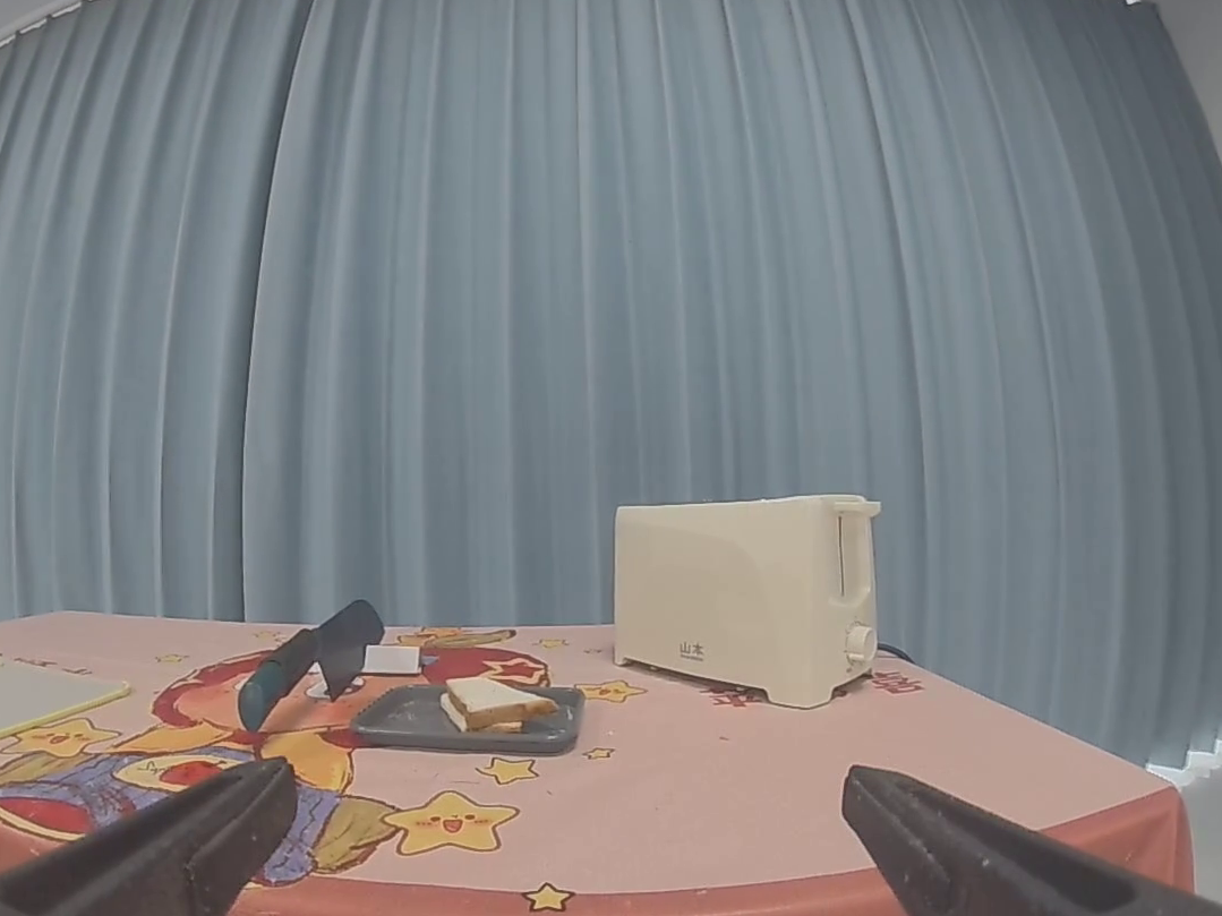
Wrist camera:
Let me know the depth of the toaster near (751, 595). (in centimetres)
That's 44.8 centimetres.
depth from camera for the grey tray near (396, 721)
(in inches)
The camera is 15.4 inches from the grey tray near (396, 721).
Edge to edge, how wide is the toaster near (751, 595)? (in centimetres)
Something like 14.9 centimetres.
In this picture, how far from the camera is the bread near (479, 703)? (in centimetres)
I'd estimate 38.4 centimetres.
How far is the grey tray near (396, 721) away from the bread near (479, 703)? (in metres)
I get 0.065 metres.
